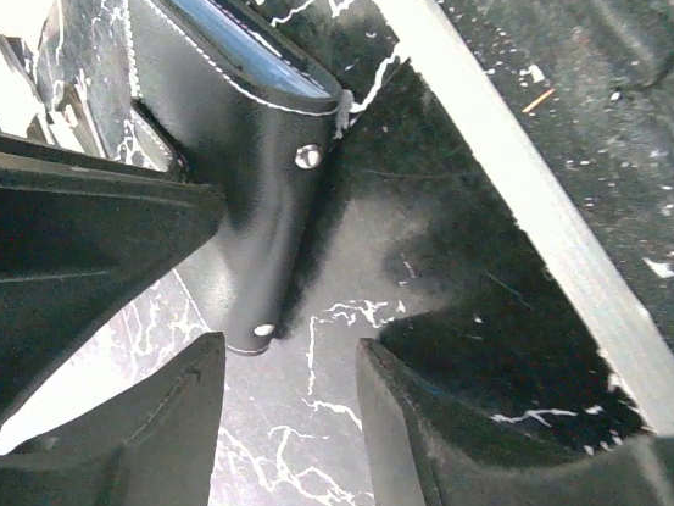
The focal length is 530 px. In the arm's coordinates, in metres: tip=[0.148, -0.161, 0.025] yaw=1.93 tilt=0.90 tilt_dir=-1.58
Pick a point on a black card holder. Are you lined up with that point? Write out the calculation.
Black card holder: pixel (243, 99)
Going straight down, the gripper lands at: (335, 320)
Gap right in the image ~ -0.011 m
Gap up in the image ~ 0.066 m
Image right, in the arm's axes = (cos(yaw), sin(yaw)) = (cos(1.93), sin(1.93)) = (-0.352, 0.936)
Image up, in the arm's axes = (-sin(yaw), cos(yaw)) = (-0.936, -0.352)
Move = gap right * image right + gap up * image up = -0.011 * (-0.352, 0.936) + 0.066 * (-0.936, -0.352) = (-0.058, -0.034) m
New position = tip + move = (0.148, -0.161) + (-0.058, -0.034) = (0.090, -0.195) m
Length of the move = sqrt((-0.058)**2 + (-0.034)**2) = 0.067 m
Lined up (within 0.02 m)? 0.067 >= 0.02, so no
